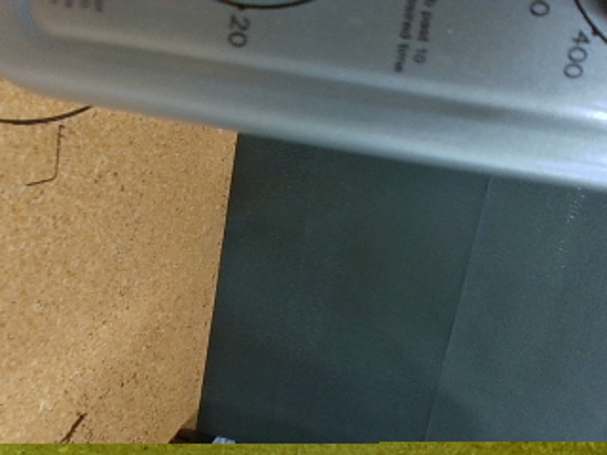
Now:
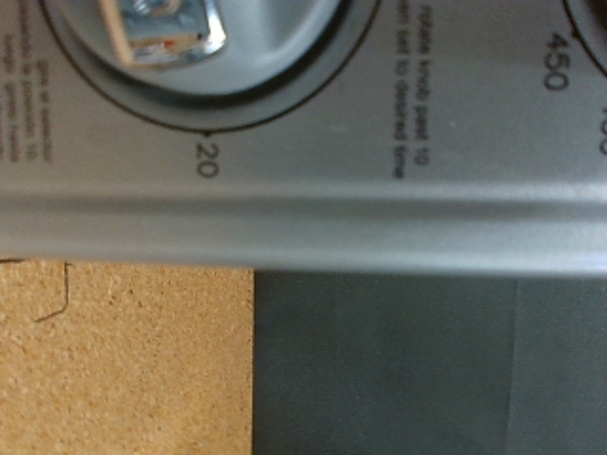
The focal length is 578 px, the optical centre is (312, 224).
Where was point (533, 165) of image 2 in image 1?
[509, 77]
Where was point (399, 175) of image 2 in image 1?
[398, 69]
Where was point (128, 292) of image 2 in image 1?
[112, 174]
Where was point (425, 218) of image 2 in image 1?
[414, 110]
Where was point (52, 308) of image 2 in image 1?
[42, 175]
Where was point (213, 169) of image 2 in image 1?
[242, 40]
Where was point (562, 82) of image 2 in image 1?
[544, 10]
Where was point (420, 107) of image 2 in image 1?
[426, 12]
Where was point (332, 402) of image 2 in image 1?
[290, 311]
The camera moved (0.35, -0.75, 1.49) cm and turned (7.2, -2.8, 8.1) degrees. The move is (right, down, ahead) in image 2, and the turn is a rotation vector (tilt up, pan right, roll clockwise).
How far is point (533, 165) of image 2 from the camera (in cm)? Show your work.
In image 1: (509, 77)
Lens distortion: small
Corrected for the turn = (509, 77) rotated by (-7.2, 2.8, -8.1) degrees = (518, 123)
Shift in y = 123 - 165 = -42 px
Pixels from centre = 123 - 224 = -101 px
Depth = (focal length * move down - pixels from centre * move ahead) / shift = (578 * (-0.75) - (-101) * 1.49) / (-42) = (-433.5 - (-150.49)) / (-42) = -283.01 / (-42) = 6.7 cm
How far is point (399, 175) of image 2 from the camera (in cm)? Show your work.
In image 1: (398, 69)
Lens distortion: small
Corrected for the turn = (398, 69) rotated by (-7.2, 2.8, -8.1) degrees = (407, 131)
Shift in y = 131 - 175 = -44 px
Pixels from centre = 131 - 224 = -93 px
Depth = (focal length * move down - pixels from centre * move ahead) / shift = (578 * (-0.75) - (-93) * 1.49) / (-44) = (-433.5 - (-138.57)) / (-44) = -294.93 / (-44) = 6.7 cm
